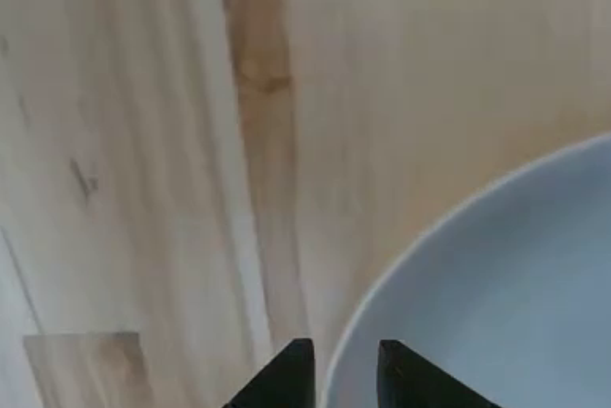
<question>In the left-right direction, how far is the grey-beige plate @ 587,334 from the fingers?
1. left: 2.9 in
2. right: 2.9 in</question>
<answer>2.</answer>
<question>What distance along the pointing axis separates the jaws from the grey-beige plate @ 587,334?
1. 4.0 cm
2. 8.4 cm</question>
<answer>1.</answer>
